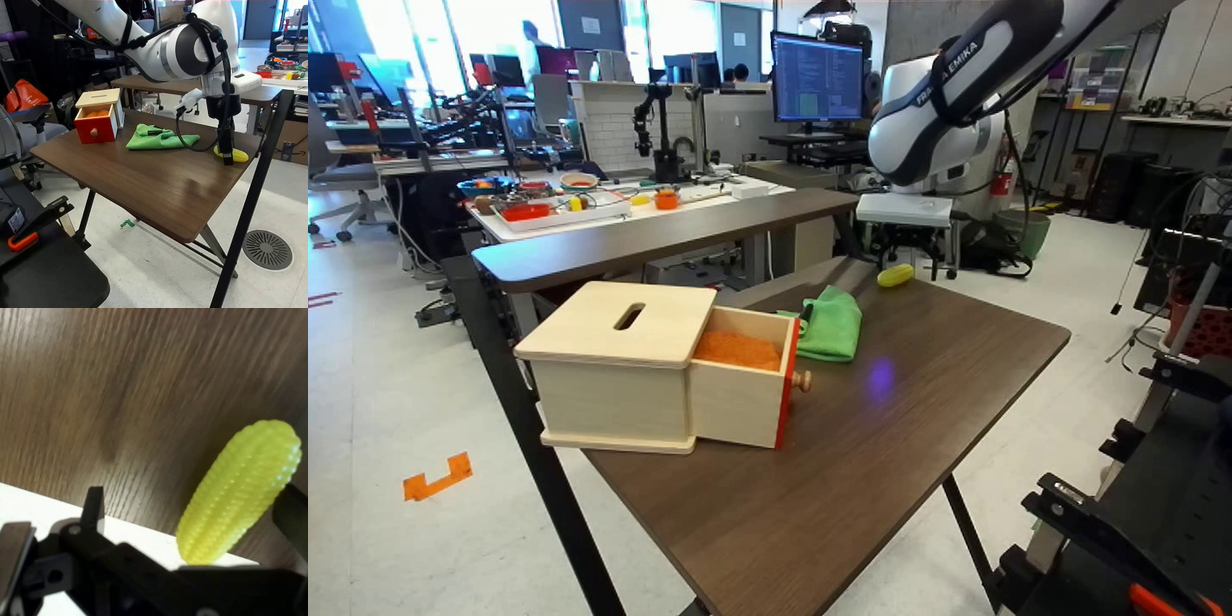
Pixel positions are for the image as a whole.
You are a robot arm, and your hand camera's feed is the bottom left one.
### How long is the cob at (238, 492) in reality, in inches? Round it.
3 in.

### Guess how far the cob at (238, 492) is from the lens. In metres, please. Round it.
0.15 m.

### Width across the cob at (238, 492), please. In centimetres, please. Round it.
3 cm.

